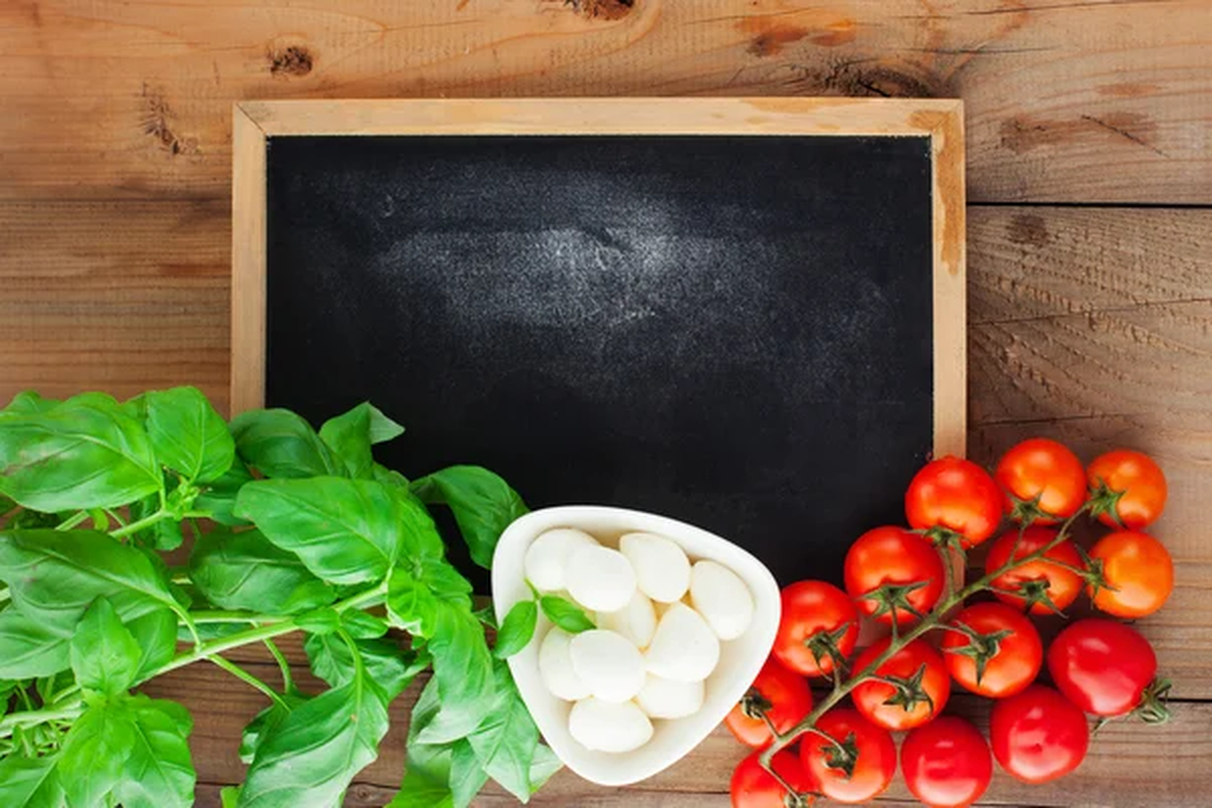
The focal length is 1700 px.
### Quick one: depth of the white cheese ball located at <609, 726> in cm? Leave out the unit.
65.1

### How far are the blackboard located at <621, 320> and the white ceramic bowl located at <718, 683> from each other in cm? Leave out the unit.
16.1

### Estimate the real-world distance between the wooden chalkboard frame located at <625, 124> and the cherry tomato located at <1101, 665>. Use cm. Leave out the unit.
29.9

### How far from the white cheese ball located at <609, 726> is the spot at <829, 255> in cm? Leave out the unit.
22.0

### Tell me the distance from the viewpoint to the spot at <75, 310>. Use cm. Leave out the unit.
74.9

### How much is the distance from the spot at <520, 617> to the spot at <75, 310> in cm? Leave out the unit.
25.9

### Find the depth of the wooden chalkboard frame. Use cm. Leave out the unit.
72.4

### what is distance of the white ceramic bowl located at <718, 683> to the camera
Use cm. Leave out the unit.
66.7

